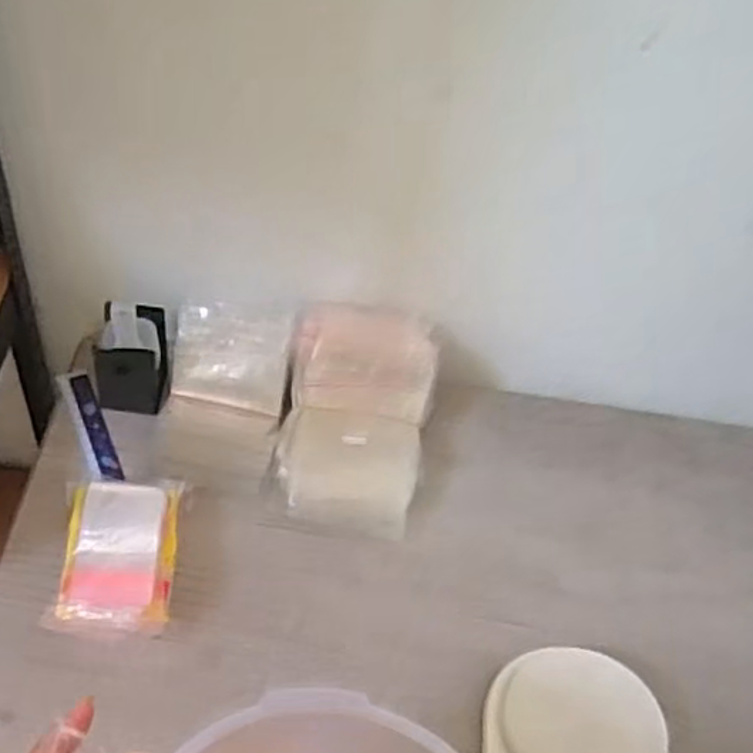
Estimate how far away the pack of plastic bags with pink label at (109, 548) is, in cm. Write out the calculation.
Opposite edges: (119, 482), (119, 631)
Real span ≈ 11.7 cm
Span in pixels = 631 − 482 = 149 px
Focal length ≈ 910 px
Depth = focal length × real span ÷ span in pixels = 910 × 11.7 ÷ 149 = 71.5 cm
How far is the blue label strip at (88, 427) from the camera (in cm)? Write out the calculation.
Opposite edges: (72, 372), (111, 481)
Real span ≈ 10.5 cm
Span in pixels = √((111 − 72)² + (481 − 372)²) = 116 px
Depth = focal length × real span ÷ span in pixels = 910 × 10.5 ÷ 116 = 82.4 cm
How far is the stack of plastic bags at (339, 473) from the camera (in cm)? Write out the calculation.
Opposite edges: (274, 455), (417, 483)
Real span ≈ 12.2 cm
Span in pixels = √((417 − 274)² + (483 − 455)²) = 146 px
Depth = focal length × real span ÷ span in pixels = 910 × 12.2 ÷ 146 = 76.0 cm
